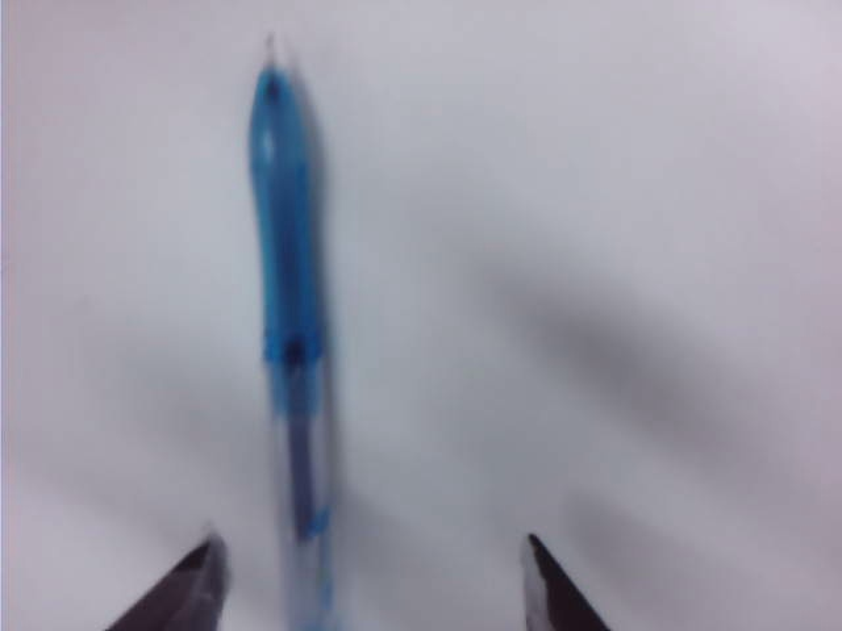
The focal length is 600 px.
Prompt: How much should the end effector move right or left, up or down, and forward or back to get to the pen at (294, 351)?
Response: left: 0.018 m, up: 0.014 m, forward: 0.033 m

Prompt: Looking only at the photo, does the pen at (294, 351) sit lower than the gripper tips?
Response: no

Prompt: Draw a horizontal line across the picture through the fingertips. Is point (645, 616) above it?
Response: no

